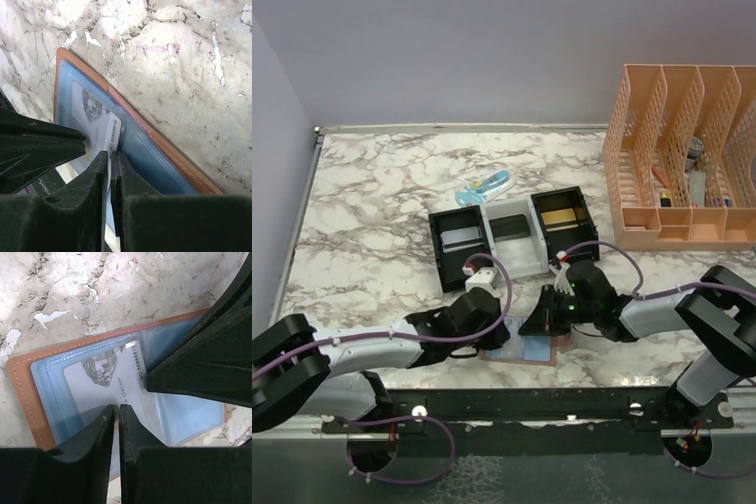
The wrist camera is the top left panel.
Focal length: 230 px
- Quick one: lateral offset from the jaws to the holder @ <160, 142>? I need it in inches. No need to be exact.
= 1 to the right
